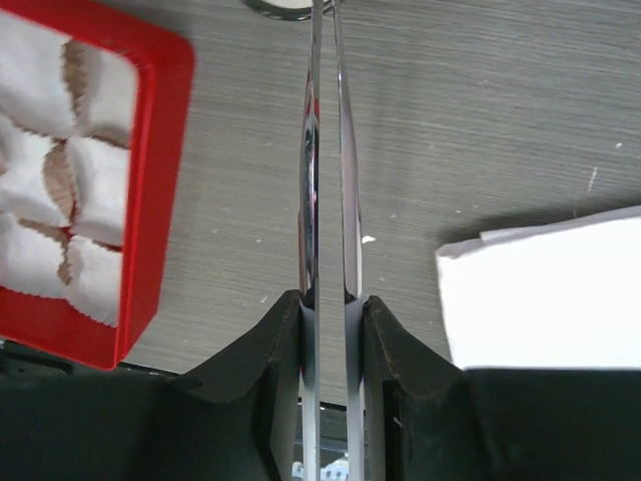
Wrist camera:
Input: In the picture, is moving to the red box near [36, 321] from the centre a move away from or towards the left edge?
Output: Towards
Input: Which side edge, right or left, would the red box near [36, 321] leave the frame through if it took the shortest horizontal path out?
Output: Left
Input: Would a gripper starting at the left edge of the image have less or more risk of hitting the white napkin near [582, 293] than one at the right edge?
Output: Less
